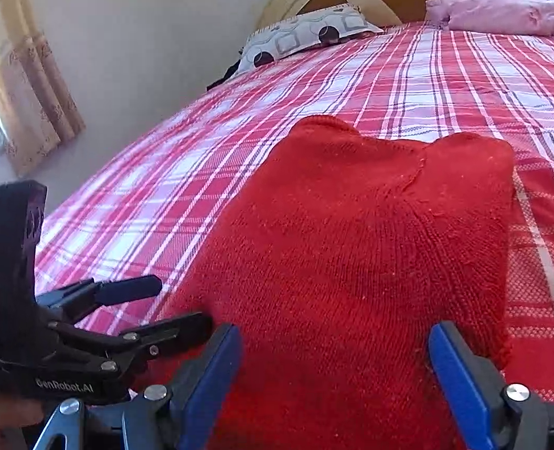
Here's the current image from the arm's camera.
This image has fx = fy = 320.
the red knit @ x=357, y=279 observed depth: 14.2 cm
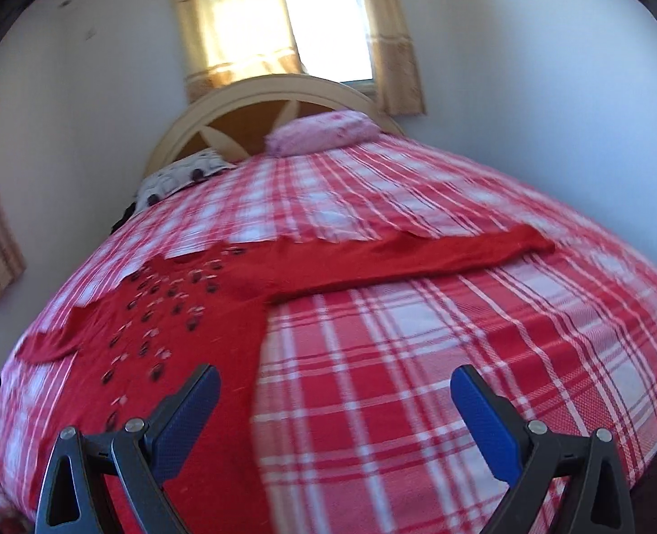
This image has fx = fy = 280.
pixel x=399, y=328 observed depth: 25.2 cm
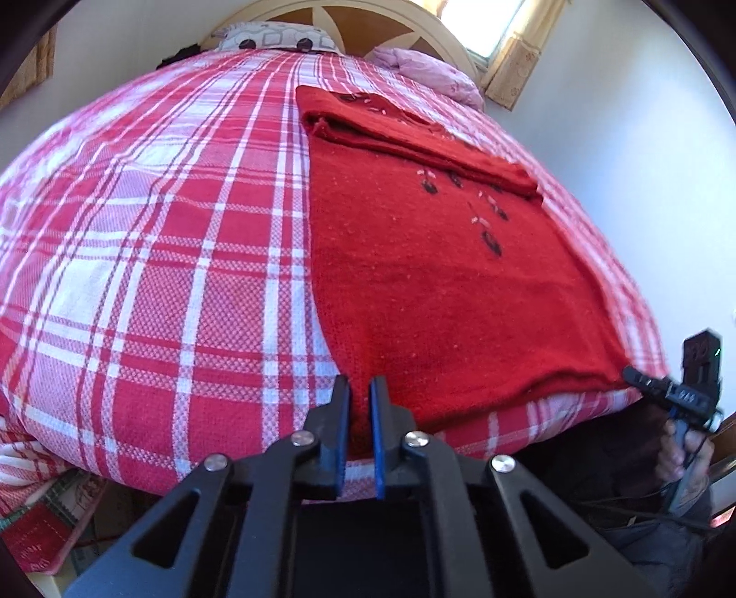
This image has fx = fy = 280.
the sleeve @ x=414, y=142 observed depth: 30.7 cm
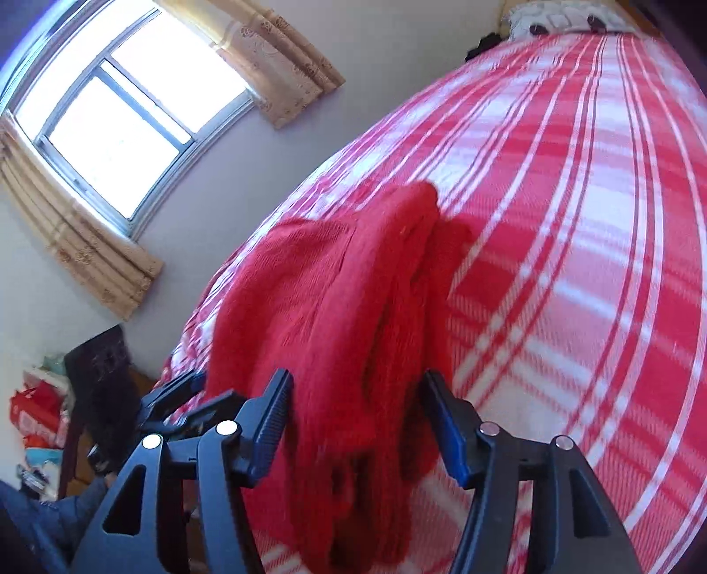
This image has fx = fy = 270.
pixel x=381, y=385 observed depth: 10.9 cm
